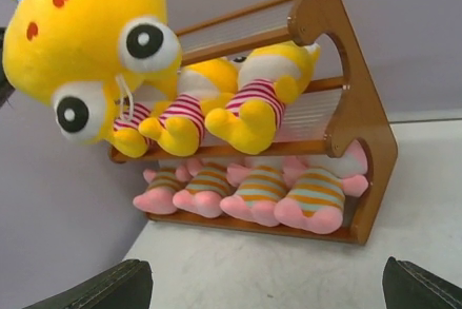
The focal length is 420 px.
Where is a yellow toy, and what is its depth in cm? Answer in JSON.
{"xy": [87, 33], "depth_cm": 24.8}
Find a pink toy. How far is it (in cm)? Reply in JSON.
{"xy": [261, 182], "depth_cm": 63.8}
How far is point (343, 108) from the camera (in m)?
0.51
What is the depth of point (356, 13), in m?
0.61
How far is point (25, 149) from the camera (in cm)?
71.8
